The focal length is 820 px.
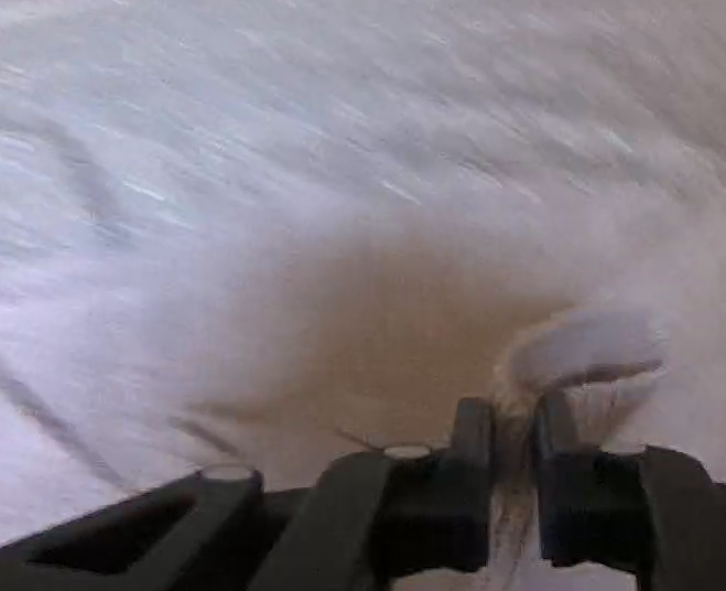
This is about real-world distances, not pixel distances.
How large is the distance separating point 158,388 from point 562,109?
25.2cm

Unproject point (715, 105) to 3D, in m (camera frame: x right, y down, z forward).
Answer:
(0.196, -0.106, 0.421)

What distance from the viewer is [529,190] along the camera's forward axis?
353 millimetres

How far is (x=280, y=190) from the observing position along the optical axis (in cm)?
35.1

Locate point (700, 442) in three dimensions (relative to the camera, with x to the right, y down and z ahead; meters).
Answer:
(0.111, 0.051, 0.256)

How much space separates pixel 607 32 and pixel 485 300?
25.8 cm

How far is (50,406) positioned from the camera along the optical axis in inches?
10.38

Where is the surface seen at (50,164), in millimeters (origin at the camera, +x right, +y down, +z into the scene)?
(-147, -57, 360)

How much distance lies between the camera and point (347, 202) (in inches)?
13.57

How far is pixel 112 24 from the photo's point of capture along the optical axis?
465mm

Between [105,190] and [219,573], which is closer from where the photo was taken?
[219,573]

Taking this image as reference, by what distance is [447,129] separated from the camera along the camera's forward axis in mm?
388

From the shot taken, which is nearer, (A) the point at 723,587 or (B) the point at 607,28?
(A) the point at 723,587

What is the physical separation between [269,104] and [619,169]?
17.4 cm

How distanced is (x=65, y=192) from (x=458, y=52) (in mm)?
230

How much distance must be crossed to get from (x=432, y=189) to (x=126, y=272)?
135mm

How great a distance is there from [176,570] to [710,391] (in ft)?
0.798

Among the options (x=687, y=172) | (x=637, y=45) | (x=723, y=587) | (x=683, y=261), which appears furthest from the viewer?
(x=637, y=45)

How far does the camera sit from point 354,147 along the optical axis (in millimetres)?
374

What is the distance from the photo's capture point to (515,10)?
491 millimetres

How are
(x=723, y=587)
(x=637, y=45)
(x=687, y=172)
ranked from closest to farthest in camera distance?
(x=723, y=587) → (x=687, y=172) → (x=637, y=45)

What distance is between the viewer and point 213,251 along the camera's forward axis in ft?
1.055
